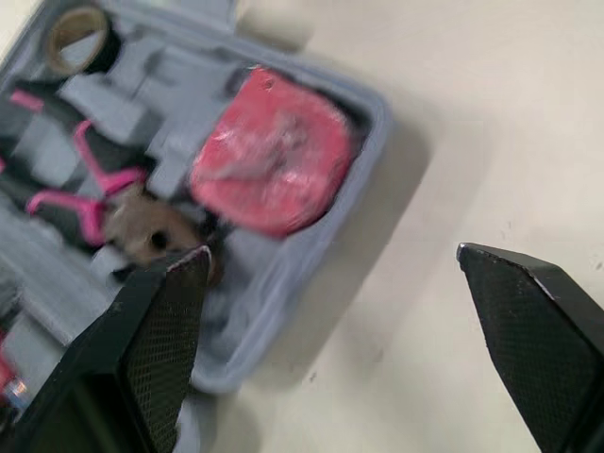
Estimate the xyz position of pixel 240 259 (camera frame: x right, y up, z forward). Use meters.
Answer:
(-0.024, -0.011, 0.140)

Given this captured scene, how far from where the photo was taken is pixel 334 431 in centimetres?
12.6

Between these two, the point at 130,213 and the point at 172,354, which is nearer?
the point at 172,354

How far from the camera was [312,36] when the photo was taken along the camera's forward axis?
156 millimetres

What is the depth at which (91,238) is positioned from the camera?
15.5 cm

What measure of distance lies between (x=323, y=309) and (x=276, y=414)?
0.134ft

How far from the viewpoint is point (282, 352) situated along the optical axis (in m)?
0.14

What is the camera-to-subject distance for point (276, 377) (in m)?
0.13

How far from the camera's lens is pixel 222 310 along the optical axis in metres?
0.14

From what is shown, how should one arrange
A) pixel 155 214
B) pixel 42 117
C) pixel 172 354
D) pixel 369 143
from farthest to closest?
pixel 42 117, pixel 155 214, pixel 369 143, pixel 172 354

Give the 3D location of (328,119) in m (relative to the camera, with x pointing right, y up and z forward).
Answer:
(0.009, 0.039, 0.130)

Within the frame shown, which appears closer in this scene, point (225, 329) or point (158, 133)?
point (225, 329)

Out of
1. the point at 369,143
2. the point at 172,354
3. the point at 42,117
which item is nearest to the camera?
the point at 172,354

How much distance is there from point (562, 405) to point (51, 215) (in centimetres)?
19.5

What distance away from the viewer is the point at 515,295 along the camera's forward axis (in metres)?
0.07

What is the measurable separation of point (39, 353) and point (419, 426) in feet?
0.52

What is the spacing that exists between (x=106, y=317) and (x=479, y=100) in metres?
0.14

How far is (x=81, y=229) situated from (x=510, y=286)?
0.16 metres

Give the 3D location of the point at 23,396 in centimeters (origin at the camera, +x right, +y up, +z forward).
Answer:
(-11.6, -7.0, 15.3)

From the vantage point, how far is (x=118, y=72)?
18.1 cm

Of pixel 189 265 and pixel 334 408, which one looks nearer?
pixel 189 265

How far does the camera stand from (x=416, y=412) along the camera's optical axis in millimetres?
119

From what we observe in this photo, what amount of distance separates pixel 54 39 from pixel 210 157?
0.424ft
